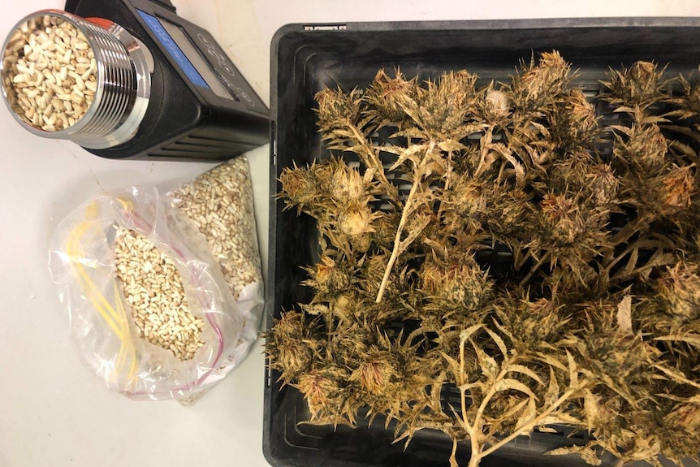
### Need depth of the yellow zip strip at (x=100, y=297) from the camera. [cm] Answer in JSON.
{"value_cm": 38.1}

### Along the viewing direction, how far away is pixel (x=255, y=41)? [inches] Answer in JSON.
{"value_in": 16.1}

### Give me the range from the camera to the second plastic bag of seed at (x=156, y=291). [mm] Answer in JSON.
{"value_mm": 378}

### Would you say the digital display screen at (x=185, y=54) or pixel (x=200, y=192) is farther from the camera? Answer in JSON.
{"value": "pixel (x=200, y=192)"}

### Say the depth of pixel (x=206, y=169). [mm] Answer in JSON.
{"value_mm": 418}

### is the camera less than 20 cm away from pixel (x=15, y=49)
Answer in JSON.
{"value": false}

